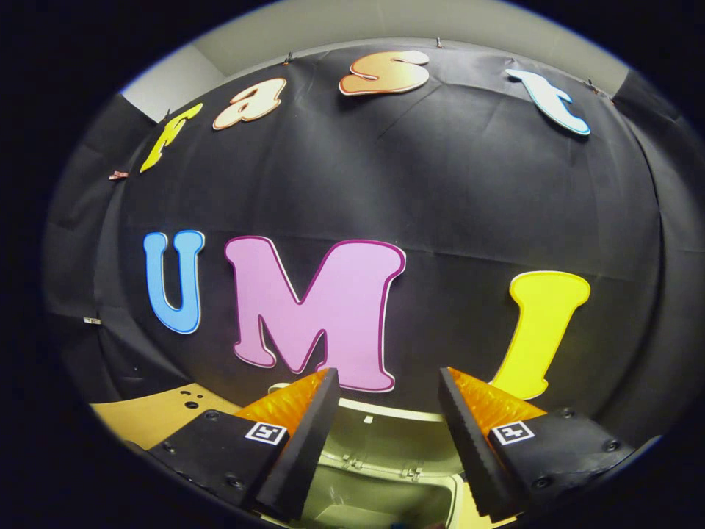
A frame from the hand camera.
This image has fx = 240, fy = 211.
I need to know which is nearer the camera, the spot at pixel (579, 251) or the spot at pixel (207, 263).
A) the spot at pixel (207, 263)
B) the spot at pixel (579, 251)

B) the spot at pixel (579, 251)

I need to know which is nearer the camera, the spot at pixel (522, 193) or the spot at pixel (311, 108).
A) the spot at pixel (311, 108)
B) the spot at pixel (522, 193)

B) the spot at pixel (522, 193)

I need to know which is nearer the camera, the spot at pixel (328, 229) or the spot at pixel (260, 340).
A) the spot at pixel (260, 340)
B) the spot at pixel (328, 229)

B) the spot at pixel (328, 229)

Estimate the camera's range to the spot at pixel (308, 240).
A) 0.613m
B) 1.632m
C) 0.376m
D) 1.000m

C) 0.376m

